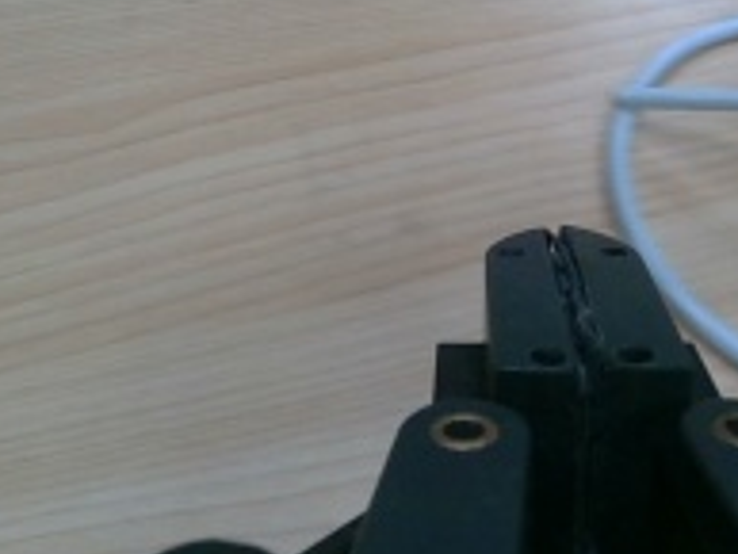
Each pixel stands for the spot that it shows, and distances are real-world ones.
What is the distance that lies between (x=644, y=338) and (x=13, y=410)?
0.142 metres

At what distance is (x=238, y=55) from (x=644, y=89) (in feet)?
0.373

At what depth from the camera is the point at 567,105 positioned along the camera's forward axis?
8.73 inches

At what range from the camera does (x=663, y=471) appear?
0.250 ft

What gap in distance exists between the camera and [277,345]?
0.185 meters

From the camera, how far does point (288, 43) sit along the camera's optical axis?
0.241 m

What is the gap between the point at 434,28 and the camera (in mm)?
243

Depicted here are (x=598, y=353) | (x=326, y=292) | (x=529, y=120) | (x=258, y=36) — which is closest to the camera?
(x=598, y=353)

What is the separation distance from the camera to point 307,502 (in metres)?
0.165

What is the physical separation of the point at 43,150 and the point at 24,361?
62 mm

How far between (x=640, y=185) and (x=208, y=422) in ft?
0.389

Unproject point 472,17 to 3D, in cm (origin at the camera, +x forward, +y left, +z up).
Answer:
(24.4, -3.1, 7.8)

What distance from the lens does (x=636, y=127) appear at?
216mm

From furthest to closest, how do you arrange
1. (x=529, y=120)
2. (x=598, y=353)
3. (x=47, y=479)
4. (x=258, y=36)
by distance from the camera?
1. (x=258, y=36)
2. (x=529, y=120)
3. (x=47, y=479)
4. (x=598, y=353)

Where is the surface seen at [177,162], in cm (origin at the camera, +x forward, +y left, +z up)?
(21.7, 4.8, 2.9)

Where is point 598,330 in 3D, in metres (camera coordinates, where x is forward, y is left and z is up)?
(0.083, -0.024, -0.005)

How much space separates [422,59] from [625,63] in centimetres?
5.9

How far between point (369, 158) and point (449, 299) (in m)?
0.047

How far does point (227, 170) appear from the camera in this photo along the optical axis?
21.5 centimetres

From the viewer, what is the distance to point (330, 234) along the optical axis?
201mm

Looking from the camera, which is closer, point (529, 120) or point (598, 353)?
point (598, 353)

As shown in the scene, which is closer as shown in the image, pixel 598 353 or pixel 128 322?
pixel 598 353

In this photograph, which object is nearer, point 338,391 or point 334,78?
point 338,391
